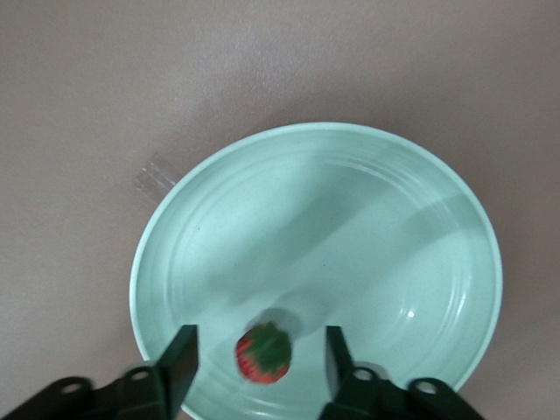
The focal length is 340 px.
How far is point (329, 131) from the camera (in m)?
0.16
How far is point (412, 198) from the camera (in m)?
0.18
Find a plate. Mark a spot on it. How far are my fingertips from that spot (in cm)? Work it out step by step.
Where the fingertips would meet: at (261, 341), depth ≈ 16.4 cm
Plate: at (376, 227), depth ≈ 18.7 cm
Forward = object depth - fingertip depth = 18.7 - 16.4 = 2.3 cm
Right of the fingertips ≈ 6.2 cm
Down from the fingertips ≈ -5.4 cm
Total distance = √(forward² + right² + down²) = √(2.3² + 6.2² + (-5.4)²) = 8.5 cm
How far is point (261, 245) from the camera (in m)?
0.19
